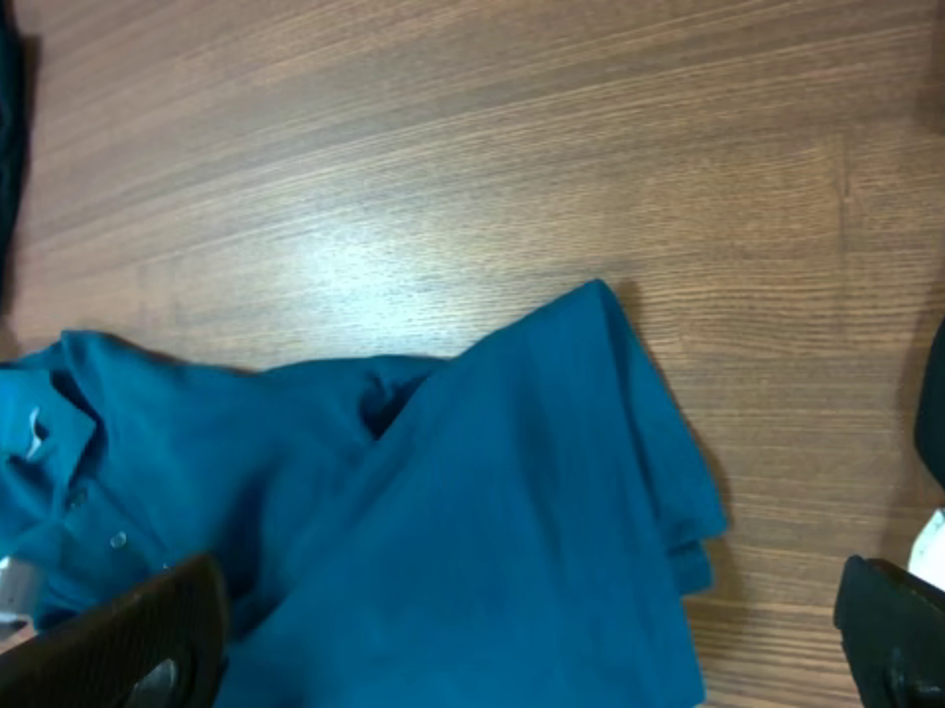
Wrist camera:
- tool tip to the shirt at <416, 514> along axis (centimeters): 20.3
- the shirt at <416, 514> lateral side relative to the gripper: left
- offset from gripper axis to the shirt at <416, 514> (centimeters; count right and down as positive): [-7.1, 15.0]
